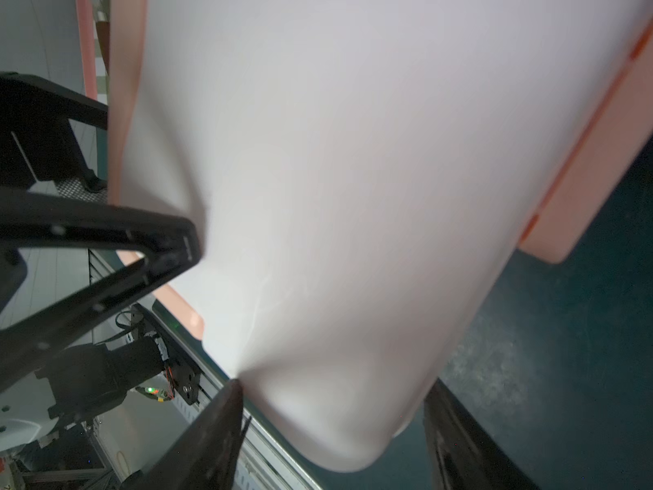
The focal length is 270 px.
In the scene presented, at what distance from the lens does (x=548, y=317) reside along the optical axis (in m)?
0.18

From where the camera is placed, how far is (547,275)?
175 millimetres

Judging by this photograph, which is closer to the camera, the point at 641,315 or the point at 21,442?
the point at 641,315

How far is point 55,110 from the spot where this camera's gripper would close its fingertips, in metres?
0.16

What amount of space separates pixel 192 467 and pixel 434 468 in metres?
0.07

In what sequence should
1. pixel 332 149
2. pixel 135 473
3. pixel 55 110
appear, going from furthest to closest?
pixel 135 473 > pixel 55 110 > pixel 332 149

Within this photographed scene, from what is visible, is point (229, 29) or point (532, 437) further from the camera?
point (532, 437)

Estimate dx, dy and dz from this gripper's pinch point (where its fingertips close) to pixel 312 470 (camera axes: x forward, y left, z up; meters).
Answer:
(0.222, 0.017, -0.192)

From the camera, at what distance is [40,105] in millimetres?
112

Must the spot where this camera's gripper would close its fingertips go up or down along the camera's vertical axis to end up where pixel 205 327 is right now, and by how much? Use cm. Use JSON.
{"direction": "up", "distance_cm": 1.9}

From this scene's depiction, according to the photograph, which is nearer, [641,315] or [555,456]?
[641,315]

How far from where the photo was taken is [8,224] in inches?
2.46

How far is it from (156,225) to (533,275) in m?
0.21

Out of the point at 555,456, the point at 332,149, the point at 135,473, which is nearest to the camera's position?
the point at 332,149

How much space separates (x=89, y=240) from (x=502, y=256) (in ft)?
0.34

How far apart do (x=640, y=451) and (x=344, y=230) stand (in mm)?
237

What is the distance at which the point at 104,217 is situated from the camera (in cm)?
7.1

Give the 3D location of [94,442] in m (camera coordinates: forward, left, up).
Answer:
(0.812, 0.685, -0.540)

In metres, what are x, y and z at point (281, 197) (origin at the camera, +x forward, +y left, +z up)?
(0.070, 0.011, 0.011)

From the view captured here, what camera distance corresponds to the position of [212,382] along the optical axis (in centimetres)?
40.8

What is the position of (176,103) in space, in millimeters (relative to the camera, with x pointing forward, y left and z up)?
(81, 45, 39)

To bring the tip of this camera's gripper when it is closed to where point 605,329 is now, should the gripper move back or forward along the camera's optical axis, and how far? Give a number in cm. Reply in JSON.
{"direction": "forward", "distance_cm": 6.7}

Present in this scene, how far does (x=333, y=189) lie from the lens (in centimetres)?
6.2

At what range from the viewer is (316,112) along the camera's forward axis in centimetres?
6.0

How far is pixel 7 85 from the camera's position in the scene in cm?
10.0

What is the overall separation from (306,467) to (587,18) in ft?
1.30

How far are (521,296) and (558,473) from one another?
115mm
